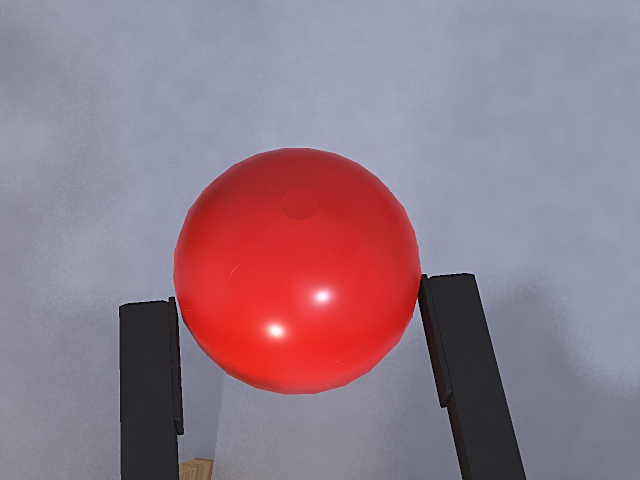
- What's the z-distance of the surface at <461, 311> from the camera?
(A) 260 millimetres
(B) 470 millimetres
- (A) 260 millimetres
- What's the z-distance of the surface at <522, 407> from the camera?
(A) 1087 millimetres
(B) 327 millimetres
(C) 596 millimetres
- (A) 1087 millimetres
- What's the z-distance of the surface at <183, 276> from the camera?
(A) 248 millimetres
(B) 490 millimetres
(C) 126 millimetres
- (A) 248 millimetres
- What's the z-distance of the surface at <282, 202> from the camera?
(A) 239 millimetres
(B) 166 millimetres
(C) 115 millimetres
- (A) 239 millimetres
- What's the z-distance of the surface at <158, 294> from the camera?
(A) 2360 millimetres
(B) 1111 millimetres
(C) 5014 millimetres
- (B) 1111 millimetres
- What's the z-distance of the surface at <66, 294> from the camera?
(A) 449 millimetres
(B) 1111 millimetres
(C) 1748 millimetres
(D) 706 millimetres
- (B) 1111 millimetres
- I'd like the distance from the camera to the surface at <378, 162>.
(A) 1140 millimetres
(B) 597 millimetres
- (A) 1140 millimetres
